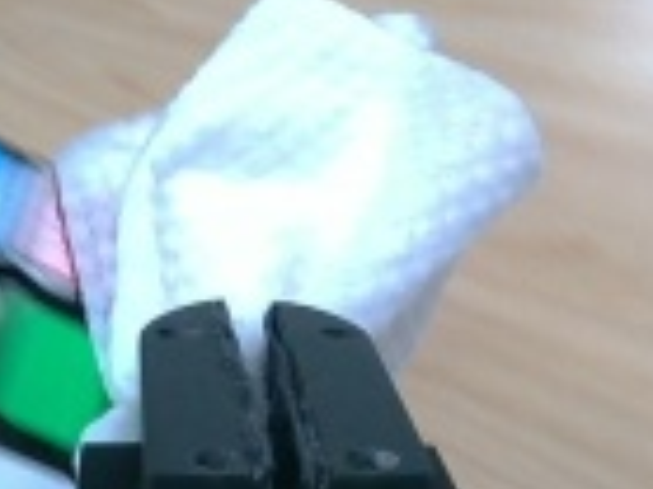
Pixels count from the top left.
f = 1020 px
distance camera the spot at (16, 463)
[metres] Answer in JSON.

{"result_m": 0.123}

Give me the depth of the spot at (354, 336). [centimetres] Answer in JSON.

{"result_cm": 9.7}

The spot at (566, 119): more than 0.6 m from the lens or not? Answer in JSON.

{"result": false}

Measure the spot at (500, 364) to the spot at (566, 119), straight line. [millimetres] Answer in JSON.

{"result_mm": 119}

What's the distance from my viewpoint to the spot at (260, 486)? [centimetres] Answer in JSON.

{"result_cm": 7.5}

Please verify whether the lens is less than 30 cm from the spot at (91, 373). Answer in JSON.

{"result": true}

